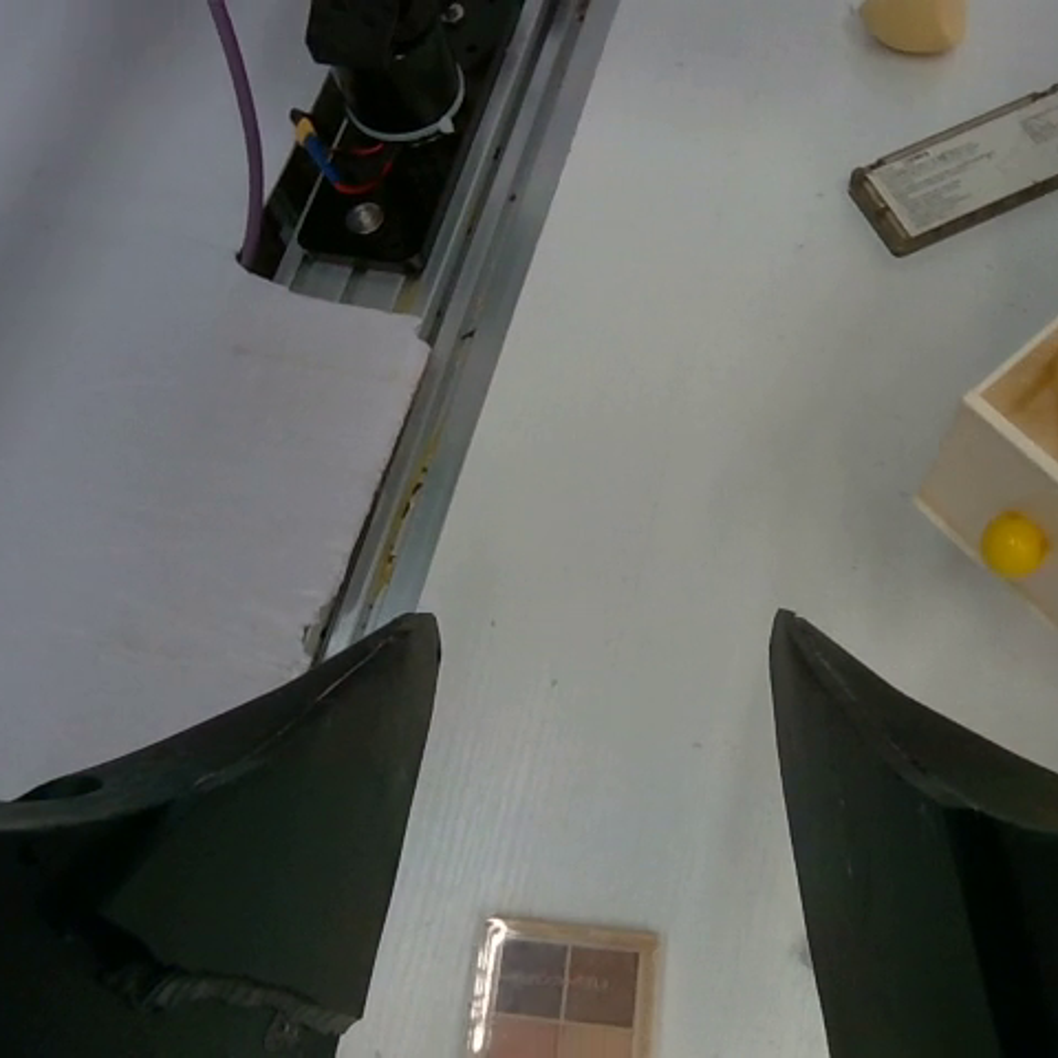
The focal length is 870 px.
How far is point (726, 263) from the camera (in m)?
0.44
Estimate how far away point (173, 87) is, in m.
0.51
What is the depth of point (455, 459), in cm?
41.0
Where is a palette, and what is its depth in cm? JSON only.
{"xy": [563, 990], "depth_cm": 32.1}
